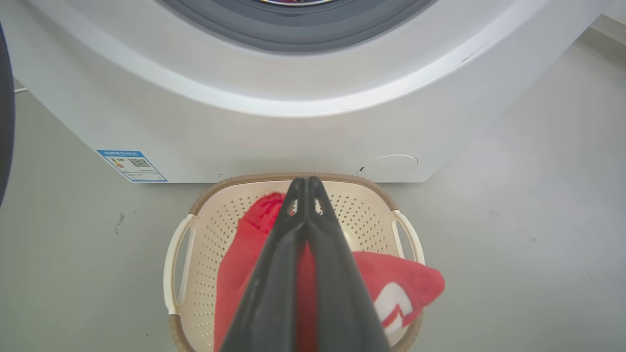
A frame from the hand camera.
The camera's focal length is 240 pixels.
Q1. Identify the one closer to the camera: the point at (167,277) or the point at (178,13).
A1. the point at (178,13)

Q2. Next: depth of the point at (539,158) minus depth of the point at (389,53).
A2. about 366 mm

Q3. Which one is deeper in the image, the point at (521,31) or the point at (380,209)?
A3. the point at (380,209)

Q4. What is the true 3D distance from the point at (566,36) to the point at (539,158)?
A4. about 551 mm

